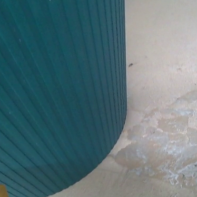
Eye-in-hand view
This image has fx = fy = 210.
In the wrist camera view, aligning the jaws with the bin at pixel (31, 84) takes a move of 0.035 metres left and 0.046 metres up.
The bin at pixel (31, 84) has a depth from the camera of 0.091 metres.
